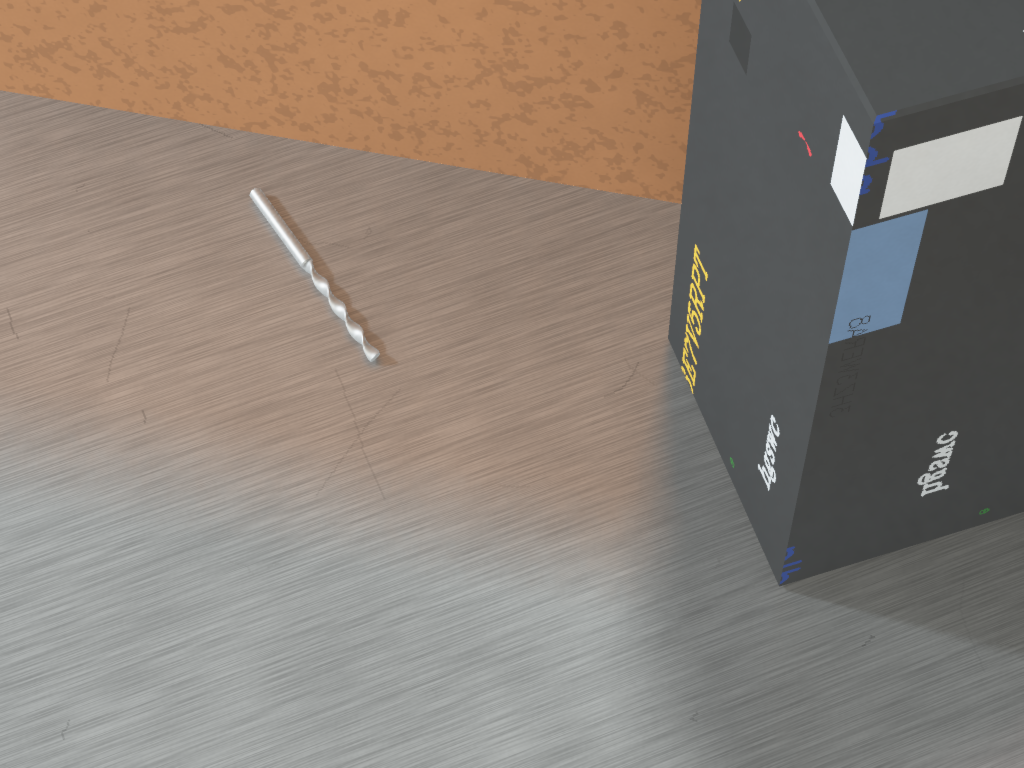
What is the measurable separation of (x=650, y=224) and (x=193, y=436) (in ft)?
0.38

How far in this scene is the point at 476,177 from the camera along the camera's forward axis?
0.55 metres

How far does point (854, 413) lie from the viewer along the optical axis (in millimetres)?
436

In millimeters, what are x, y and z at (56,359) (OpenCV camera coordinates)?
(-100, -5, 520)

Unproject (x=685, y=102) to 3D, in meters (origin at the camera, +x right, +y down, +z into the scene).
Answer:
(0.038, -0.061, 0.512)

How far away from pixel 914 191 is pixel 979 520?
13.3 centimetres

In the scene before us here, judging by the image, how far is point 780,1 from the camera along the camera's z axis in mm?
387

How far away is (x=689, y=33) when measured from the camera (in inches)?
19.43

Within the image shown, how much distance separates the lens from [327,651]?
0.48m

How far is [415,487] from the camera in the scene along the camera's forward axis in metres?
0.50

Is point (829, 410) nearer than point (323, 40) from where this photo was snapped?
Yes

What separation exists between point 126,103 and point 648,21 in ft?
0.44

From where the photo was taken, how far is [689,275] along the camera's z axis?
0.49m

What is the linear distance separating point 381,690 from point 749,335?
0.10m

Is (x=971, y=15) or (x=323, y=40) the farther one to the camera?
(x=323, y=40)

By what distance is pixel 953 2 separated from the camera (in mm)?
373

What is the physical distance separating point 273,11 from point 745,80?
13.9cm

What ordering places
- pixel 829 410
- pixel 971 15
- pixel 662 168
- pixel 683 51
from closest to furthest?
pixel 971 15 → pixel 829 410 → pixel 683 51 → pixel 662 168

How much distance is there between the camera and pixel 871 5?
1.222 feet

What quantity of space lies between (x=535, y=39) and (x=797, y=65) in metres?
0.13

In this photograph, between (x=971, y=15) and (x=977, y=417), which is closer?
(x=971, y=15)

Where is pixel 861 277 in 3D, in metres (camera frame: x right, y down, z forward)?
(0.059, -0.018, 0.397)

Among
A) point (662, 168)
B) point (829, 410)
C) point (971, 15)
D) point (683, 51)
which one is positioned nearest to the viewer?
point (971, 15)
